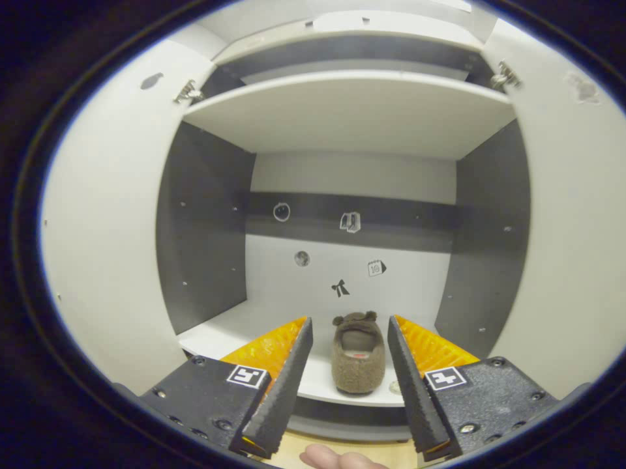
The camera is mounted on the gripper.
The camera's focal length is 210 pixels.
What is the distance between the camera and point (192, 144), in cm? 31 cm
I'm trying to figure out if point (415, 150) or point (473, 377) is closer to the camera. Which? Point (473, 377)
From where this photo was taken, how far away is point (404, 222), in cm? 41 cm
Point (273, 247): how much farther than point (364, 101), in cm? 29 cm
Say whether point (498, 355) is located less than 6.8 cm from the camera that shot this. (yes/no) No
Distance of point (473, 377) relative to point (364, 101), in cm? 33 cm
